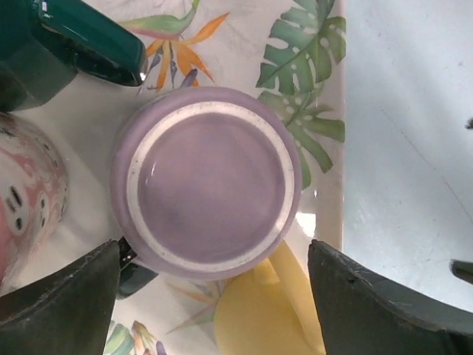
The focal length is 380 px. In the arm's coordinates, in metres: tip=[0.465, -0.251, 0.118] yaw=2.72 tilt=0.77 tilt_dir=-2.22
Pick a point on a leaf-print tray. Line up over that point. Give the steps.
Leaf-print tray: pixel (258, 33)
Spot straight below the gripper: (209, 244)
Offset right in the image: about 0.048 m
Offset up in the image: about 0.111 m
Image right, in the arm's axes = (cos(yaw), sin(yaw)) = (cos(2.72), sin(2.72)) = (-0.912, 0.409)
Image up, in the arm's axes = (-sin(yaw), cos(yaw)) = (-0.409, -0.912)
Move = offset right * image right + offset up * image up = 0.048 * (-0.912, 0.409) + 0.111 * (-0.409, -0.912) = (-0.089, -0.082) m
Goal = tip + move = (0.465, -0.251) + (-0.089, -0.082) = (0.376, -0.333) m
Length of the move = sqrt((-0.089)^2 + (-0.082)^2) = 0.121 m
Lined up before moving (within 0.02 m)? 0.121 >= 0.02, so no
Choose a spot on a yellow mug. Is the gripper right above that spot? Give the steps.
Yellow mug: pixel (267, 325)
Spot straight below the gripper: (209, 244)
Offset right in the image: about 0.036 m
Offset up in the image: about -0.054 m
Image right, in the arm's axes = (cos(yaw), sin(yaw)) = (cos(2.72), sin(2.72)) = (-0.912, 0.409)
Image up, in the arm's axes = (-sin(yaw), cos(yaw)) = (-0.409, -0.912)
Move = offset right * image right + offset up * image up = 0.036 * (-0.912, 0.409) + (-0.054) * (-0.409, -0.912) = (-0.011, 0.064) m
Goal = tip + move = (0.465, -0.251) + (-0.011, 0.064) = (0.454, -0.187) m
Length of the move = sqrt((-0.011)^2 + 0.064^2) = 0.065 m
Lined up (within 0.02 m)? 0.065 >= 0.02, so no
